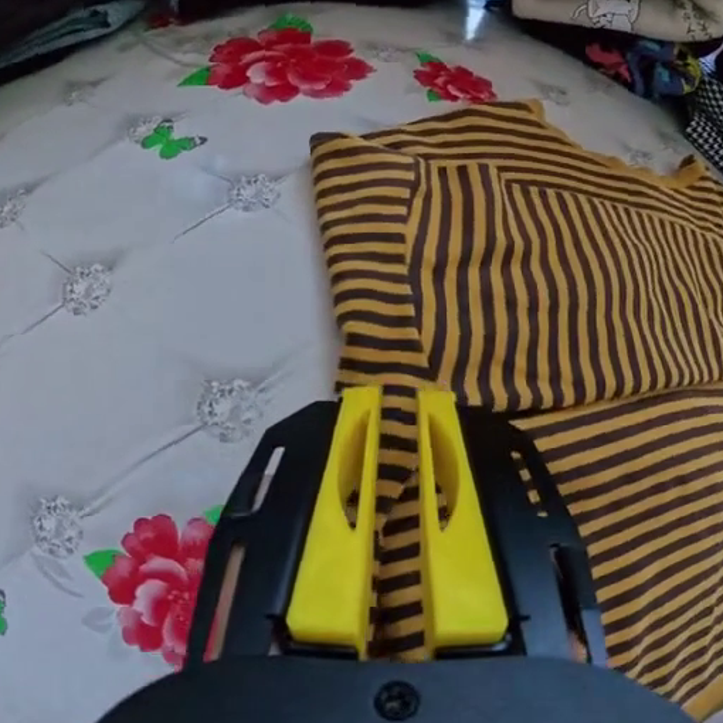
Estimate the camera's range to the spot at pixel (x=319, y=315). Tell me briefly. Somewhere near 9.1 in.
Give the 3D distance separating the spot at pixel (x=319, y=315) and the spot at pixel (x=102, y=640). Answer in a sentence. The distance is about 8.5 in.
What's the distance from my viewpoint to the spot at pixel (x=102, y=640)? Tell me briefly. Close to 6.0 in.
Are the camera and the spot at pixel (x=105, y=474) more than 16 in apart? No.
distance camera the spot at pixel (x=257, y=566)
Answer in a sentence. Its depth is about 2.7 in.
Would the spot at pixel (x=533, y=630) be farther from the viewpoint than the spot at pixel (x=594, y=461)? No.
How far away from the viewer does the spot at pixel (x=214, y=360) sit? Answer in a sentence. I'd estimate 8.4 in.
